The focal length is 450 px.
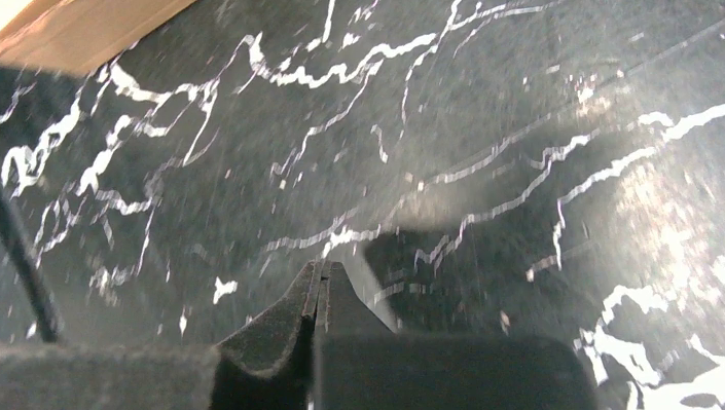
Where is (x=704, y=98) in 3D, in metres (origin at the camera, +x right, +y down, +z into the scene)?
(0.095, -0.030, 0.127)

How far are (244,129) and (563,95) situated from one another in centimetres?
12.4

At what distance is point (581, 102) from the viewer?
139mm

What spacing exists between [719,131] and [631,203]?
2.8 cm

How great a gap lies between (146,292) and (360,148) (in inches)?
5.63

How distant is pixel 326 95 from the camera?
174mm

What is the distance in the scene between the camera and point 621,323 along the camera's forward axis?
140 mm

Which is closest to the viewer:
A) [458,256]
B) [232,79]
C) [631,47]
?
[631,47]

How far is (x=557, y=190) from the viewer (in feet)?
0.47

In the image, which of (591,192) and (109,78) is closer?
(591,192)

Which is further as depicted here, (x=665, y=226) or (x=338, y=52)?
(x=338, y=52)

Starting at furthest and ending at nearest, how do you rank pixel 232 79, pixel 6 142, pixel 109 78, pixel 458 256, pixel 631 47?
pixel 6 142 > pixel 109 78 > pixel 232 79 > pixel 458 256 > pixel 631 47

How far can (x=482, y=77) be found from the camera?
0.493 ft

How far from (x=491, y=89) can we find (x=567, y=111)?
0.02 m

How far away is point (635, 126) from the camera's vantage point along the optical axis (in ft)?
0.44

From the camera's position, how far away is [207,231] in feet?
0.68

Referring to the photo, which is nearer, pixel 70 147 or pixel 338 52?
pixel 338 52

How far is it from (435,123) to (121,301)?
194mm

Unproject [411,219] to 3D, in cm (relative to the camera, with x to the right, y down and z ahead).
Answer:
(1.8, 0.5, 16.5)

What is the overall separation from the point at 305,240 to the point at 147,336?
117 mm

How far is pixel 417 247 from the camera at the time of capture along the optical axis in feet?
0.54

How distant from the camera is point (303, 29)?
0.18m

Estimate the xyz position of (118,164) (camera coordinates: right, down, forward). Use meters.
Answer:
(-0.127, -0.021, 0.227)
